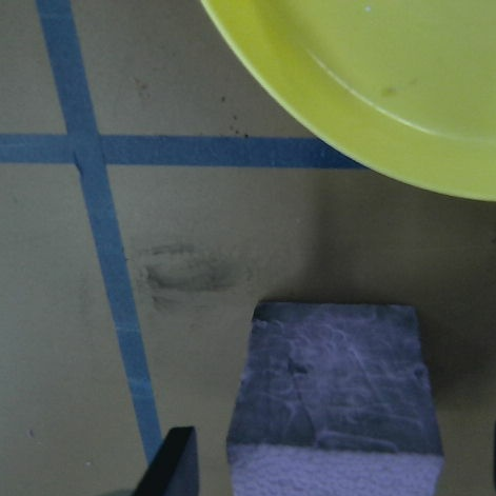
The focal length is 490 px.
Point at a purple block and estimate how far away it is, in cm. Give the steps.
Location: (330, 404)
Opposite edges: (235, 403), (433, 403)
Size in the image = 433 - 235 = 198 px
Physical size ≈ 5.8 cm
Depth = focal length * physical size / size in the image = 490 * 5.8 / 198 = 14.4 cm
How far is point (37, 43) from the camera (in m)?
0.142
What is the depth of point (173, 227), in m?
0.170
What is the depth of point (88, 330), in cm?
19.6
